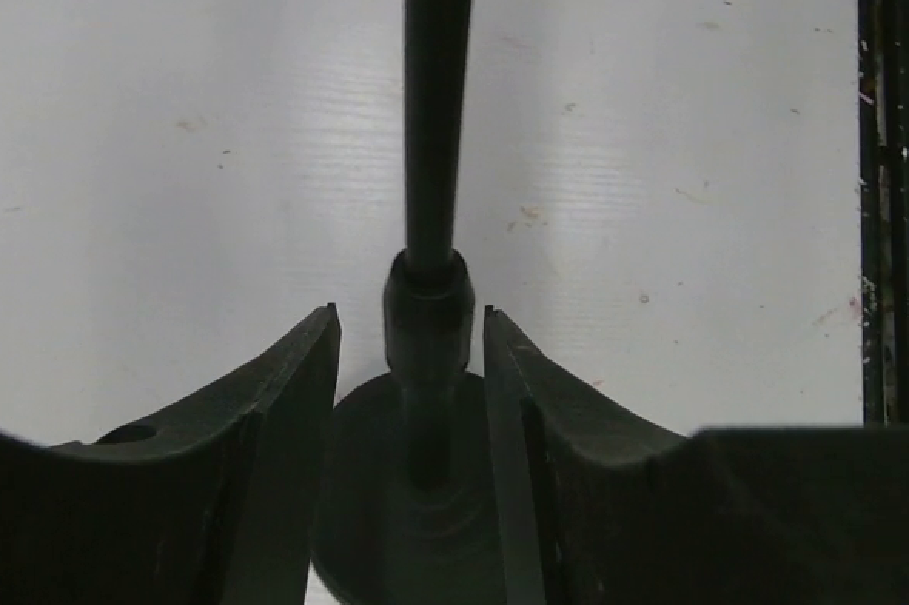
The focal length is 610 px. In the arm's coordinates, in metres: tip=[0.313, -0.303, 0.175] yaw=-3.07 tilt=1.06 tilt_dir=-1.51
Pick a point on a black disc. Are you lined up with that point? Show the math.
Black disc: pixel (399, 547)
Where the gripper would land if it went straight down: (411, 326)
Offset right in the picture ≈ -0.007 m
Offset up in the picture ≈ -0.085 m
Picture right, in the arm's axes = (cos(yaw), sin(yaw)) = (cos(-3.07), sin(-3.07)) = (-0.997, -0.072)
Picture up, in the arm's axes = (-sin(yaw), cos(yaw)) = (0.072, -0.997)
Move = offset right · picture right + offset up · picture up = -0.007 · (-0.997, -0.072) + (-0.085) · (0.072, -0.997) = (0.001, 0.085) m
Target = tip + move = (0.313, -0.303) + (0.001, 0.085) = (0.314, -0.218) m
Length of the move = √(0.001² + 0.085²) = 0.085 m
Lined up (within 0.02 m)? 0.085 ≥ 0.02, so no
